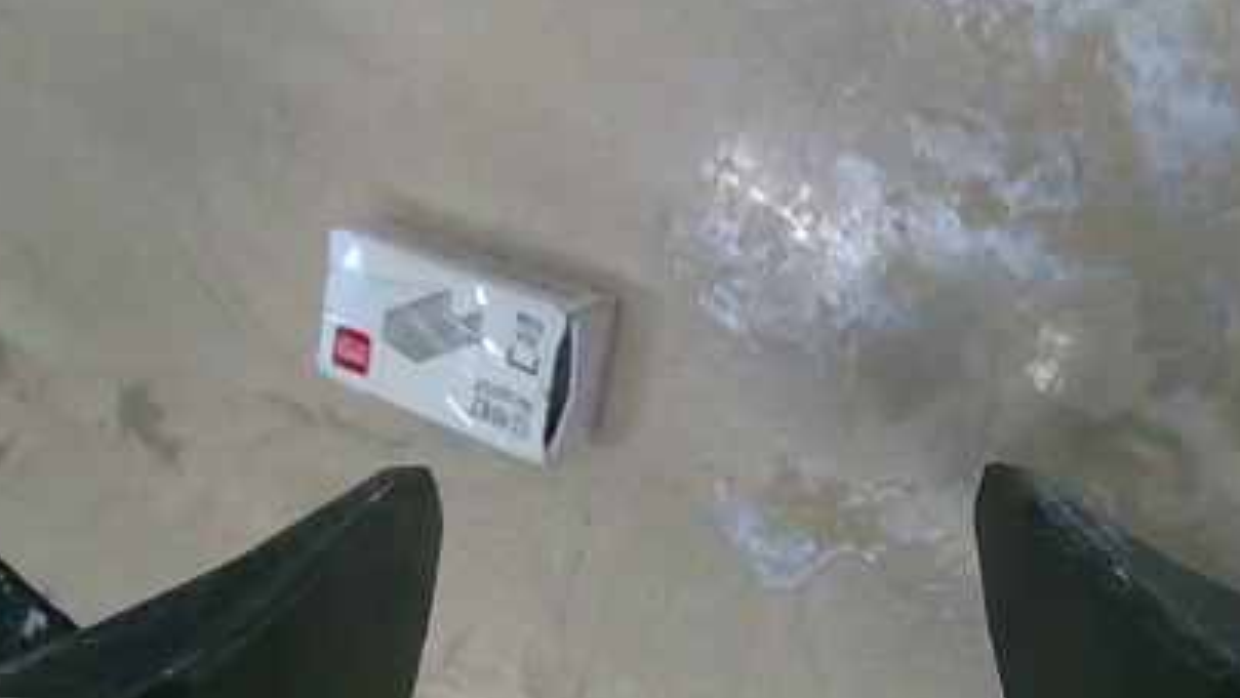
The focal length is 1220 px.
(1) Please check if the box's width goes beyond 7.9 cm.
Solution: No
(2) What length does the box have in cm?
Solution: 5.8 cm
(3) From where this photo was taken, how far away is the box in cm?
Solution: 21.9 cm
